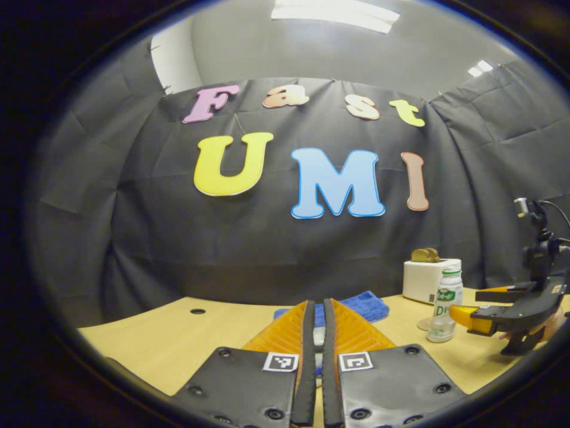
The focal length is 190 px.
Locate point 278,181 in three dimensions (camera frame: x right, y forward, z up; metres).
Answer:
(-0.026, 0.719, 0.141)

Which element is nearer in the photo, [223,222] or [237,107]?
[223,222]

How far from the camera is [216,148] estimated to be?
2.476 ft

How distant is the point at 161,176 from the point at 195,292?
575 millimetres

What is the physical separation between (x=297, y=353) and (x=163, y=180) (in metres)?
0.873

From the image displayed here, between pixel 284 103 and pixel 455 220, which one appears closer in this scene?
pixel 455 220

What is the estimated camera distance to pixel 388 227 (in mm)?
670

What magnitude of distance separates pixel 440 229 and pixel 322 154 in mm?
683

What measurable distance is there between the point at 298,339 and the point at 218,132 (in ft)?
3.025

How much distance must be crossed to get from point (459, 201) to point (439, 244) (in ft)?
0.978

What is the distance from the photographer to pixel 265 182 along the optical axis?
71.6cm

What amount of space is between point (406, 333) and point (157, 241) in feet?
3.020

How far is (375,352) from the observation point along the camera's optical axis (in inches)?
2.12

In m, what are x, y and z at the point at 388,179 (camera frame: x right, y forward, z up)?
(0.434, 0.726, 0.174)

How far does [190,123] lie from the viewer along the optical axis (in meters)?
0.802

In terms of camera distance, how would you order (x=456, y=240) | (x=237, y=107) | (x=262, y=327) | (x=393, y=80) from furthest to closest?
1. (x=393, y=80)
2. (x=237, y=107)
3. (x=456, y=240)
4. (x=262, y=327)

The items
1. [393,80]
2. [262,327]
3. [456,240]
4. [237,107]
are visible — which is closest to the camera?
[262,327]

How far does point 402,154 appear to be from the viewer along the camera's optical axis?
0.758 metres

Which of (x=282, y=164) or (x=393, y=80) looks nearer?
(x=282, y=164)

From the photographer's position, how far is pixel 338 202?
0.692 meters

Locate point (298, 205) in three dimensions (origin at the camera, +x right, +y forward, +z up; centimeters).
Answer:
(4.9, 69.1, 3.5)

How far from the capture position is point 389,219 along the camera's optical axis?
26.76 inches

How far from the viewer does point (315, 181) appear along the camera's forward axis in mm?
715
